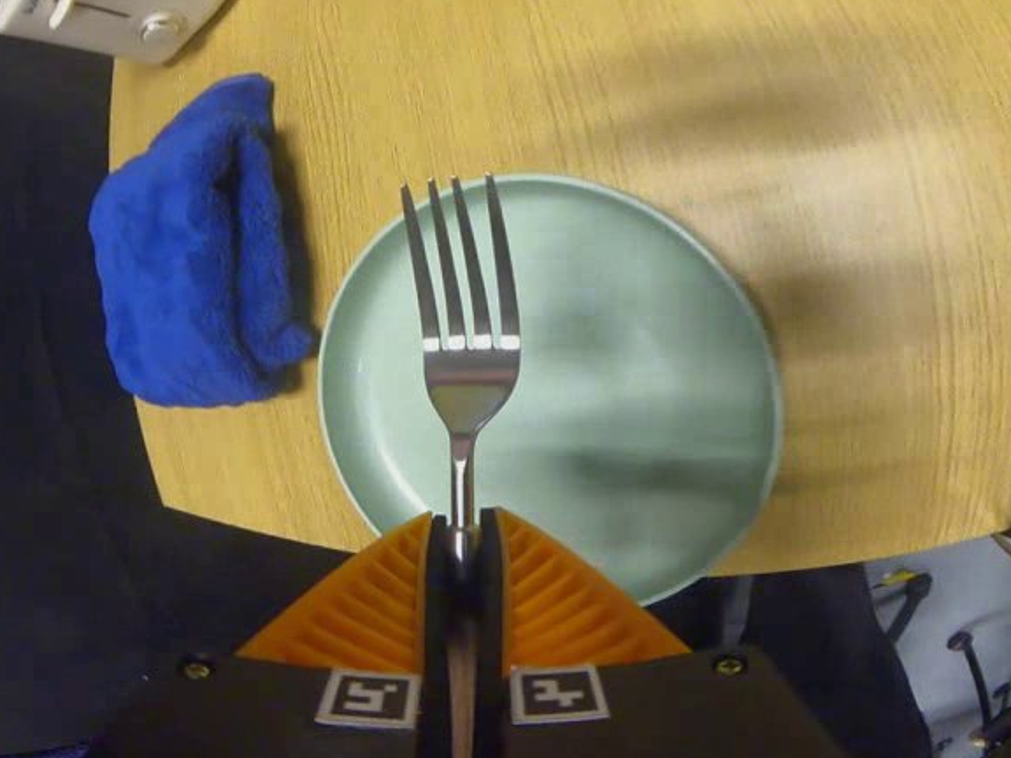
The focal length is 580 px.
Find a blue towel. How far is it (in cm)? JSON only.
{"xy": [185, 218], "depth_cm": 26.0}
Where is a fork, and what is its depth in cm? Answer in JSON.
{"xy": [466, 355], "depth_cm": 13.7}
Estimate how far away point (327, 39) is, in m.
0.308
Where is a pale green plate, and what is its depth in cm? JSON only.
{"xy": [630, 443], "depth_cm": 21.9}
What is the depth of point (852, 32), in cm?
17.3
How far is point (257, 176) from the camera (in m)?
0.279
